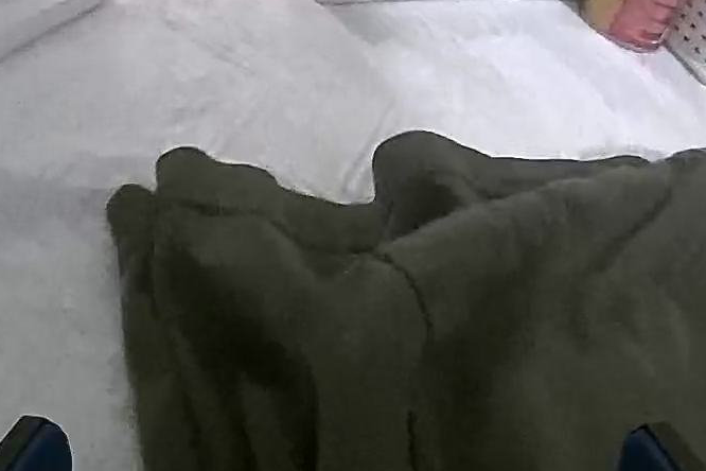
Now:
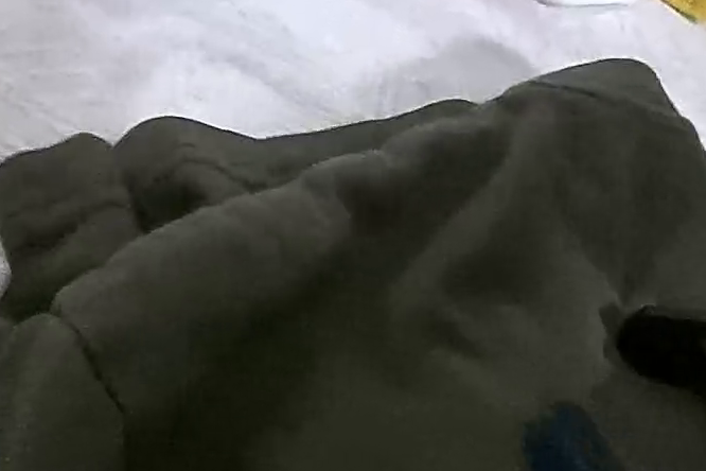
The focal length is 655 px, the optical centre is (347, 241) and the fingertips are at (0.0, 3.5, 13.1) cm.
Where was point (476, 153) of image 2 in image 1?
[653, 197]
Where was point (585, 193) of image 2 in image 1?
out of view
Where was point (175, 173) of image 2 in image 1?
[430, 176]
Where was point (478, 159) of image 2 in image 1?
[655, 201]
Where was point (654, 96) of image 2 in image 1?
out of view
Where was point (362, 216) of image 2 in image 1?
[576, 228]
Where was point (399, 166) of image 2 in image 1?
[604, 195]
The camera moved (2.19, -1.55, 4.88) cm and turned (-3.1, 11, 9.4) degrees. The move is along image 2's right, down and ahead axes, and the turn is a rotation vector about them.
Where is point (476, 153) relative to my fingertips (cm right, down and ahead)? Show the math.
Match in image 1: (653, 197)
Lens distortion: too large to triangulate
Estimated depth ≈ 15.2 cm
Right of the camera = (x - centre x) · depth / focal length = (476 - 347) · 15.2 / 655 = 3.0 cm
Down from the camera = (y - centre y) · depth / focal length = (153 - 241) · 15.2 / 655 = -2.0 cm
From the fingertips = (right, down, depth) - fingertips = (3.0, -2.0, 15.2) - (0.0, 3.5, 13.1) = (3.0, -5.5, 2.1) cm
Is that point where the fingertips would close? no
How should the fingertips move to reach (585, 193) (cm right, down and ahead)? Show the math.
Match in image 1: out of view, so can't triangulate
Estimated depth ≈ 16.1 cm
Right of the camera ≈ 6.2 cm
Down from the camera ≈ -1.2 cm
From the fingertips = (right, down, depth) - fingertips = (6.2, -1.2, 16.1) - (0.0, 3.5, 13.1) = (6.2, -4.7, 3.0) cm
Is that point where the fingertips would close? no
